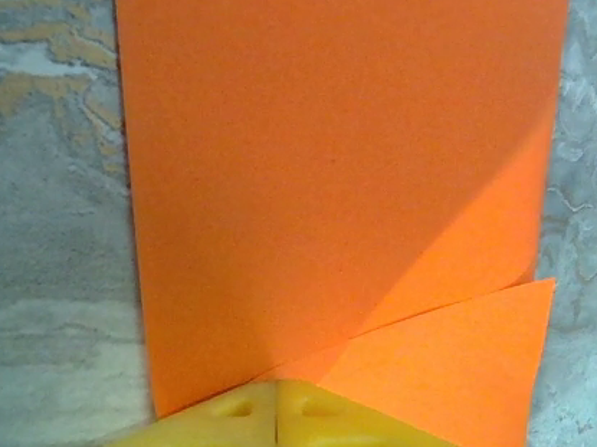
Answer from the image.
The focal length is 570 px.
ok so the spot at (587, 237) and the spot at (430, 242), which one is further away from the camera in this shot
It would be the spot at (587, 237).
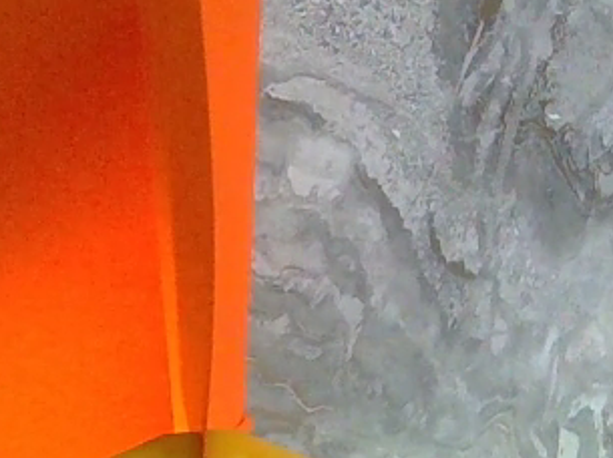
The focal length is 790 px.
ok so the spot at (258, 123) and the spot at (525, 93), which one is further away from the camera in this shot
It would be the spot at (525, 93).
